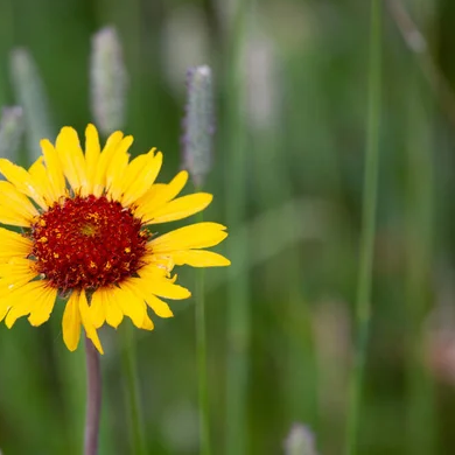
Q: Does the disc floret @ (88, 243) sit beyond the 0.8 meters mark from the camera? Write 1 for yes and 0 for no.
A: 0
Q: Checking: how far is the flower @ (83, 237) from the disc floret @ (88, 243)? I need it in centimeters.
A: 0.4 centimeters.
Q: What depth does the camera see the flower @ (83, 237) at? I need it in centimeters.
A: 34.4 centimeters.
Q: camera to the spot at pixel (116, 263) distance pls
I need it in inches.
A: 13.3 inches.
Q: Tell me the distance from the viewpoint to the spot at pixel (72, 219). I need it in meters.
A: 0.348 meters.
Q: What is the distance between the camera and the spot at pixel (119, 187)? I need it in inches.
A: 13.9 inches.
